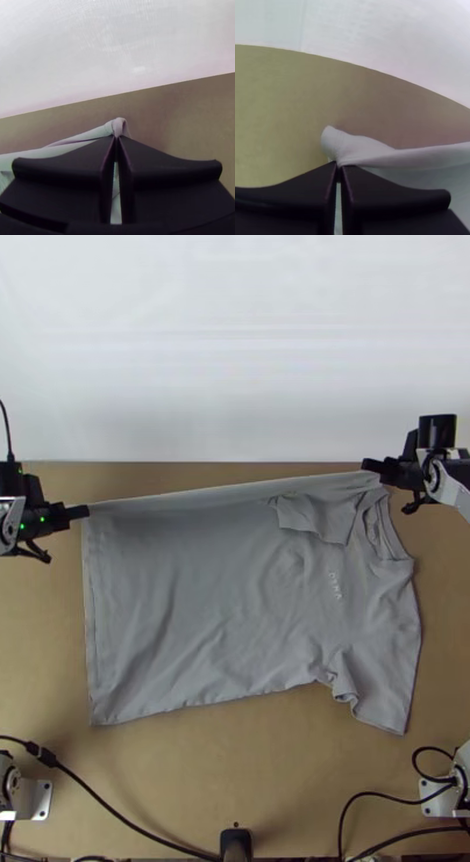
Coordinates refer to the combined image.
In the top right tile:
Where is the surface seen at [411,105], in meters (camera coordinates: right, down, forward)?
(0.103, -0.021, 0.268)

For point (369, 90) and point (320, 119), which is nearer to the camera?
point (320, 119)

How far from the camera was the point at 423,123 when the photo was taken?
0.26m

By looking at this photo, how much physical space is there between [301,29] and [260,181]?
0.768 ft

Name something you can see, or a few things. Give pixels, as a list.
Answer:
- cloth (425, 157)

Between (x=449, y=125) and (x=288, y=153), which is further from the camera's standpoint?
(x=449, y=125)

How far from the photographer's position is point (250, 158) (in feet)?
0.49

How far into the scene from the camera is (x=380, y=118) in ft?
0.76

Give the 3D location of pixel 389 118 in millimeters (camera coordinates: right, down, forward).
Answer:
(56, 1, 239)

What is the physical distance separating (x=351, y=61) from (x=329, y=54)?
41 mm

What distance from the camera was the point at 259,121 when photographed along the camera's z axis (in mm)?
173

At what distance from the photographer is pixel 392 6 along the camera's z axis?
199 mm

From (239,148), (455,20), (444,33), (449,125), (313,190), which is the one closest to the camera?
(313,190)

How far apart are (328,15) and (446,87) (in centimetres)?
30.2

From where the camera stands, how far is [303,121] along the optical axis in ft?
0.63

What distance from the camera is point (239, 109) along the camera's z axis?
17.0 centimetres

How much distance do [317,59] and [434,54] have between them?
0.22m

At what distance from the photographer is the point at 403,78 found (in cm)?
32.4
